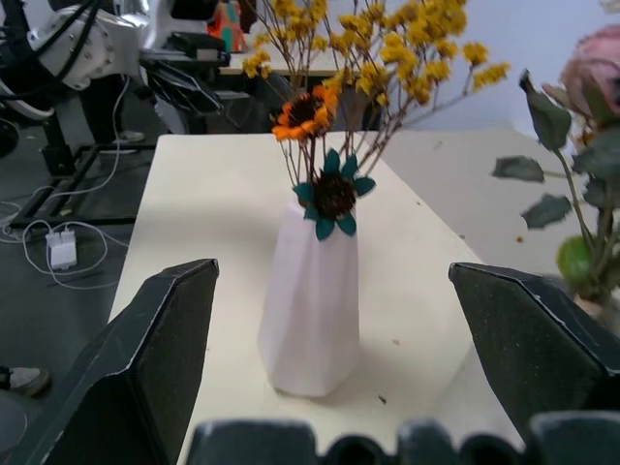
what's the real distance the spot at pixel (93, 62) to the spot at pixel (55, 278)
In centimeters, please. Roughly is fine.
Answer:
about 123 cm
Work out which of the spot at pixel (93, 62) and the spot at pixel (312, 199) is closer to the camera.
Answer:
the spot at pixel (312, 199)
Please tell me the depth of the spot at pixel (155, 286) as seen from the camera. In centimeters, please. Roughly is fine.
Answer:
about 7 cm
Which is further into the scene, the spot at pixel (299, 257) or the spot at pixel (55, 278)?
Answer:
the spot at pixel (55, 278)
What's the range from the camera to the spot at pixel (489, 320) (centimeters)? Roughly is fine.
Answer:
about 9 cm
What is the Euclidean distance between the spot at pixel (299, 257) and the spot at pixel (312, 199) (centimeters)? Roughly is fine.
Answer:
about 4 cm
